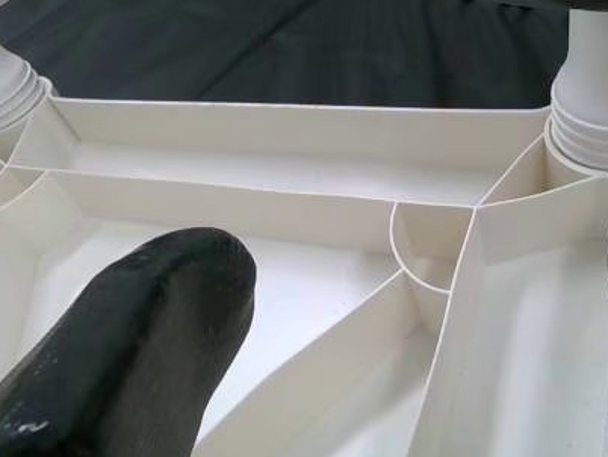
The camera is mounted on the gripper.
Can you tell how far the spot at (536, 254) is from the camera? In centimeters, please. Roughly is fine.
Maybe 20 cm.
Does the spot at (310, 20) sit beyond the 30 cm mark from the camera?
yes
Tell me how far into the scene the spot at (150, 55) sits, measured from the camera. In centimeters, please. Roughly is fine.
It's roughly 46 cm from the lens.
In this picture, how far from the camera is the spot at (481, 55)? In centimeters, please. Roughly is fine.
Its depth is about 32 cm.
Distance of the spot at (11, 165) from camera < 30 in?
yes
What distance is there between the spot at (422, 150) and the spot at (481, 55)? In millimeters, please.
Just about 97 mm.
